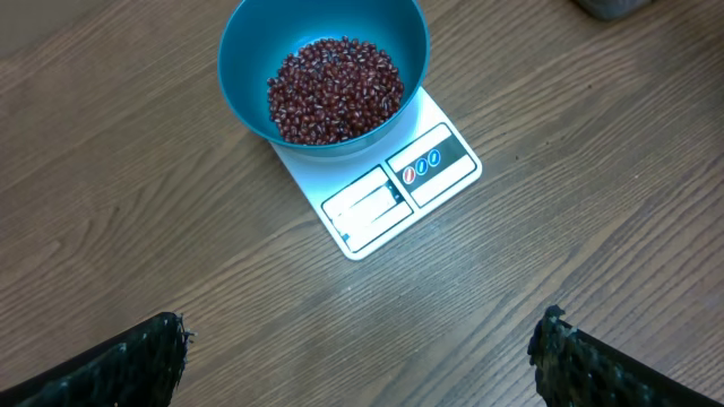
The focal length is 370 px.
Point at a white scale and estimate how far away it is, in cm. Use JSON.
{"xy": [376, 188], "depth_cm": 34.2}
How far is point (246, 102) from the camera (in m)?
0.31
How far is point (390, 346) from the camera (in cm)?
32.6
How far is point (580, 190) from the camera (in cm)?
34.3
